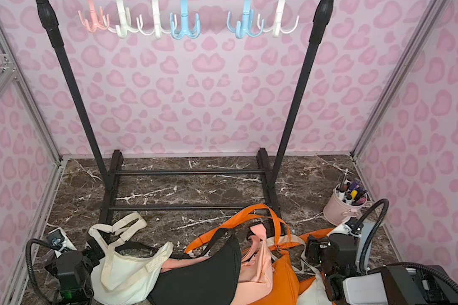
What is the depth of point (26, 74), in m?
1.00
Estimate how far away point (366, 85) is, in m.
1.04
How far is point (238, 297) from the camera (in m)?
0.80
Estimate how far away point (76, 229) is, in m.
1.03
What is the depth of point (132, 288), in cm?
85.0
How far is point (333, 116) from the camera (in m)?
1.14
